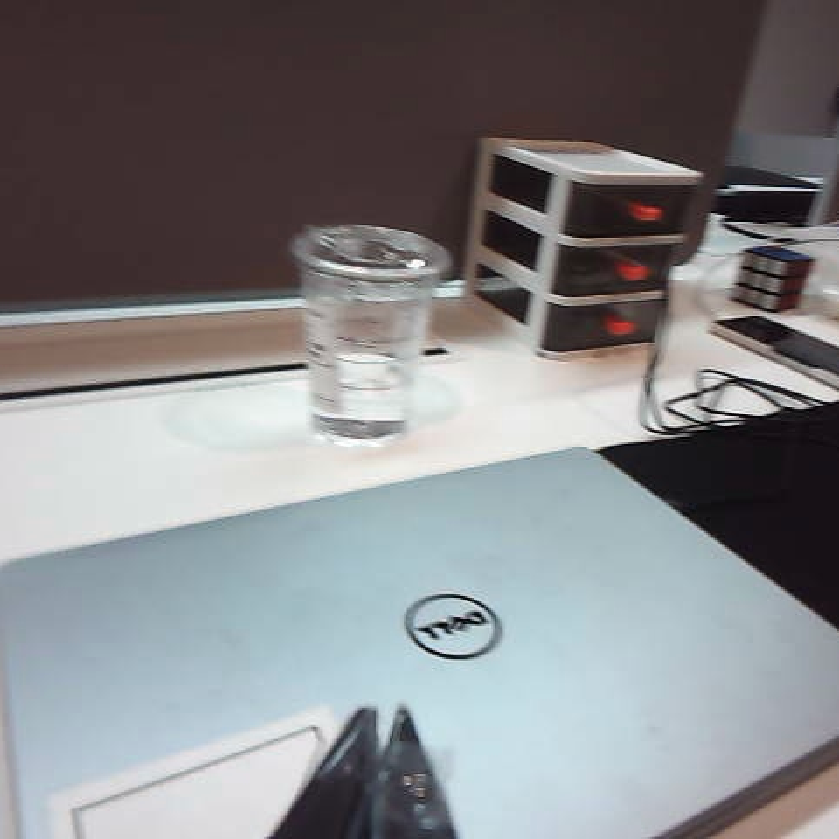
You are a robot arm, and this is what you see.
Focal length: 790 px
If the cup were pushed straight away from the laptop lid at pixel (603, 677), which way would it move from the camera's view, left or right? left
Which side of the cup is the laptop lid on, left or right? right
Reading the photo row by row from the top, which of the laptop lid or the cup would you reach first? the cup
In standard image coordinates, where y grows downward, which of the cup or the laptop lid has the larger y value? the laptop lid
